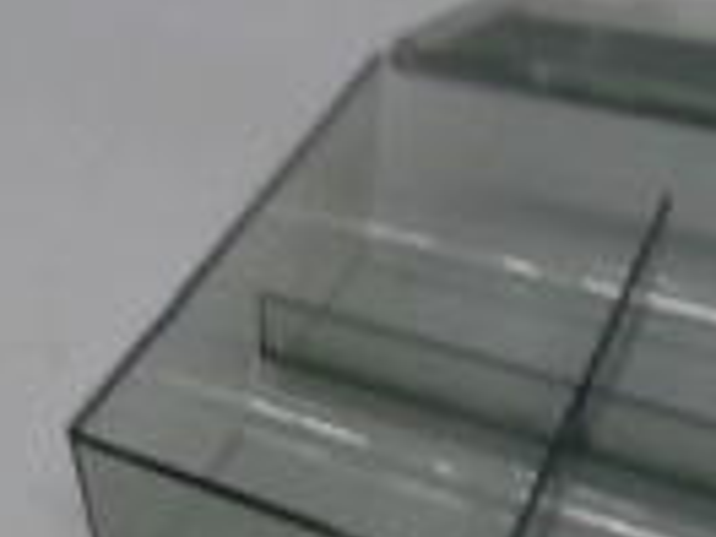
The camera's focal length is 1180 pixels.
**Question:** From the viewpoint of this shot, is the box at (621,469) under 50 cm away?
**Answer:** yes

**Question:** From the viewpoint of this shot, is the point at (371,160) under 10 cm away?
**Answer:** no

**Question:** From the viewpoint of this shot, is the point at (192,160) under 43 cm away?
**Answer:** yes

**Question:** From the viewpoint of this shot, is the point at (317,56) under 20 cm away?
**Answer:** no

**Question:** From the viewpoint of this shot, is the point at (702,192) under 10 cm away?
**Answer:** no

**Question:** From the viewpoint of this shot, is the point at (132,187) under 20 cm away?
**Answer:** no

